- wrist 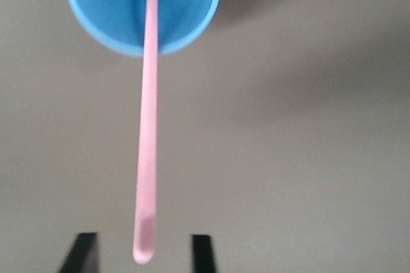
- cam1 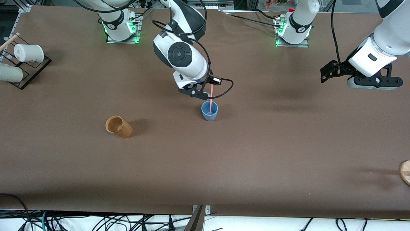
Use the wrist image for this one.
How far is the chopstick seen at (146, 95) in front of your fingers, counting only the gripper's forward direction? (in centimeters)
4.8 cm
